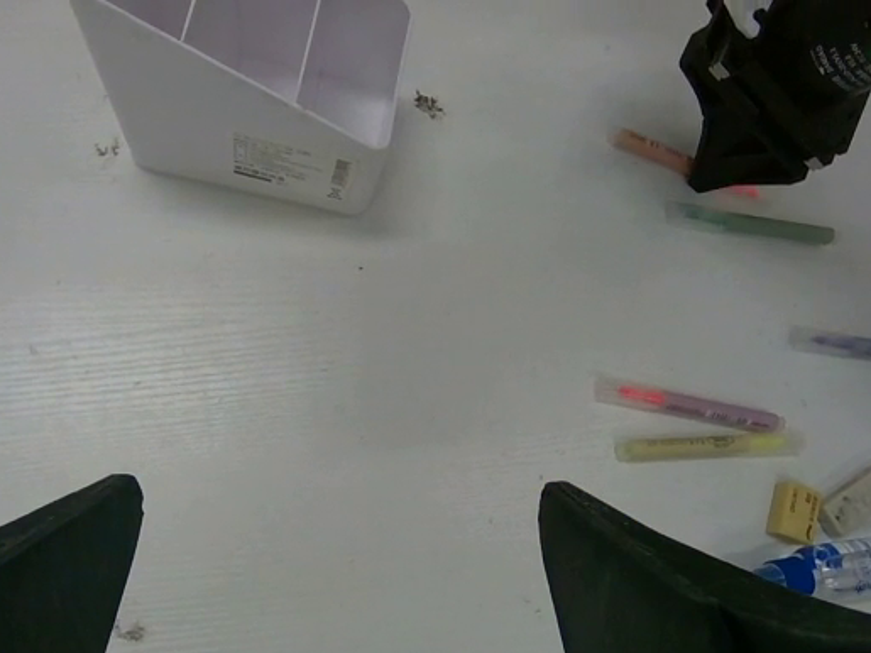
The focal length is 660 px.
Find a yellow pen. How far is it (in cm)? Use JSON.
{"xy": [714, 447], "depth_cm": 38.5}
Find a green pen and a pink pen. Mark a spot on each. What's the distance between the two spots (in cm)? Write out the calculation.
Green pen: pixel (726, 220), depth ≈ 42.8 cm
Pink pen: pixel (621, 393), depth ≈ 39.2 cm
Gap in the image plane ≈ 14.1 cm
Depth gap = 42.8 − 39.2 = 3.6 cm
Straight-line distance = √(gap in the image plane² + depth gap²) = √(14.1² + 3.6²) = 14.6 cm
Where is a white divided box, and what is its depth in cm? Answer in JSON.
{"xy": [262, 97], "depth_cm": 30.1}
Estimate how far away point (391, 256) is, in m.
0.392
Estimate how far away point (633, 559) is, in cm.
9.8
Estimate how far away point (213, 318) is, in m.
0.371
